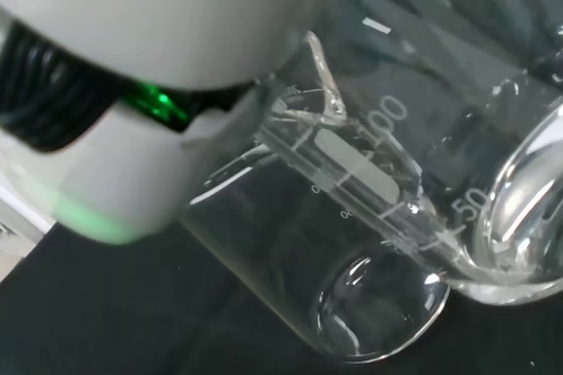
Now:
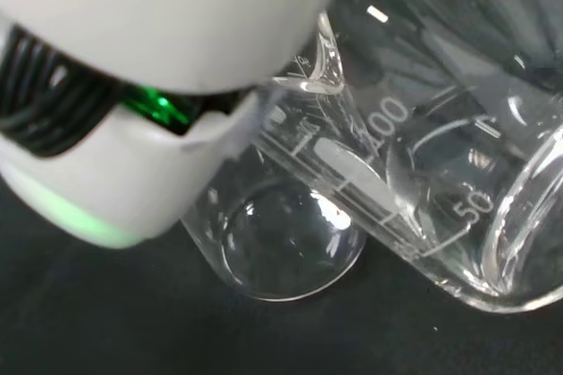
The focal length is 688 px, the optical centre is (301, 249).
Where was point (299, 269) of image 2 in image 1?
[388, 328]
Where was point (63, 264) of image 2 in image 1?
[189, 364]
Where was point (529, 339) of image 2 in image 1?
out of view
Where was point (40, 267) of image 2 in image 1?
[171, 369]
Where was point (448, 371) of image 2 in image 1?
out of view
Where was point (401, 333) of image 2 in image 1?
out of view
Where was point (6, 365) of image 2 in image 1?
out of view
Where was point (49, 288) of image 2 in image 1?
out of view
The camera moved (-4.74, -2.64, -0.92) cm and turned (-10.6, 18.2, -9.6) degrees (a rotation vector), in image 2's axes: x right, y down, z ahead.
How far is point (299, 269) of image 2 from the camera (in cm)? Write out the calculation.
Match in image 1: (388, 328)
Lens distortion: small
With the camera's turn undone = (388, 328) rotated by (10.6, -18.2, 9.6) degrees = (164, 195)
Parallax in x = 164 - 299 = -135 px
Pixels from centre = 164 - 301 = -137 px
Depth = (focal length × move right - pixels from centre × move ahead) / parallax = (688 × (-4.74) - (-137) × (-0.92)) / (-135) = (-3261.12 - 126.04) / (-135) = -3387.16 / (-135) = 25.1 cm
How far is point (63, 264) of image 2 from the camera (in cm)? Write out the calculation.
Match in image 1: (189, 364)
Lens distortion: small
With the camera's turn undone = (189, 364) rotated by (10.6, -18.2, 9.6) degrees = (-62, 199)
Parallax in x = -62 - 63 = -125 px
Pixels from centre = -62 - 301 = -363 px
Depth = (focal length × move right - pixels from centre × move ahead) / parallax = (688 × (-4.74) - (-363) × (-0.92)) / (-125) = (-3261.12 - 333.96) / (-125) = -3595.08 / (-125) = 28.8 cm
